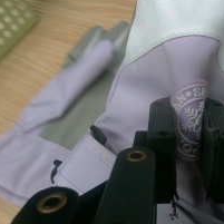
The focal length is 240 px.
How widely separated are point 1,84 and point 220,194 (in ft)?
1.173

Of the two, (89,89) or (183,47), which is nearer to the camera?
(183,47)

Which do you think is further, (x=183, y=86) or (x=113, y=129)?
(x=113, y=129)

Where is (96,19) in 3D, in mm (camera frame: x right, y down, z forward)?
(-22, -144, 386)

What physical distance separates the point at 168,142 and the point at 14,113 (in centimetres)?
30.0

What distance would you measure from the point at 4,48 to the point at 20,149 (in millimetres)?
199

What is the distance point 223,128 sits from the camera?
0.216 ft

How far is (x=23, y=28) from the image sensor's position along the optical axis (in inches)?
15.95

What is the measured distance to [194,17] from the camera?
0.077 meters

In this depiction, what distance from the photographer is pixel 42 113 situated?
10.84 inches

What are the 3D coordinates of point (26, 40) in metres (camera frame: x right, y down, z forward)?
(-0.129, -0.111, 0.406)

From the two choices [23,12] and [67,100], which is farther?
[23,12]

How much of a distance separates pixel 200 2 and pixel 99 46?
0.611 ft

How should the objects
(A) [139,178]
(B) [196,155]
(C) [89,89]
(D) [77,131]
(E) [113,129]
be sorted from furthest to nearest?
1. (C) [89,89]
2. (D) [77,131]
3. (E) [113,129]
4. (B) [196,155]
5. (A) [139,178]

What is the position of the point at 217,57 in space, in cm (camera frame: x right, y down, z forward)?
(3.7, -1.9, 7.9)

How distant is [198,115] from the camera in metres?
0.076

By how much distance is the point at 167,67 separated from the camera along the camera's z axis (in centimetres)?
8.3

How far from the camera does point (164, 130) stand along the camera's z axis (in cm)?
7.0

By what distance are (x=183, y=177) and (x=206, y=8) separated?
0.060 meters

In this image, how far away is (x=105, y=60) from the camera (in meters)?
0.255

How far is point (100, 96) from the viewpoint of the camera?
268 mm

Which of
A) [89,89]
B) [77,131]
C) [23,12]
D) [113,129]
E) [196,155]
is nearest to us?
[196,155]

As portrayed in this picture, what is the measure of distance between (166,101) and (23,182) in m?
0.193
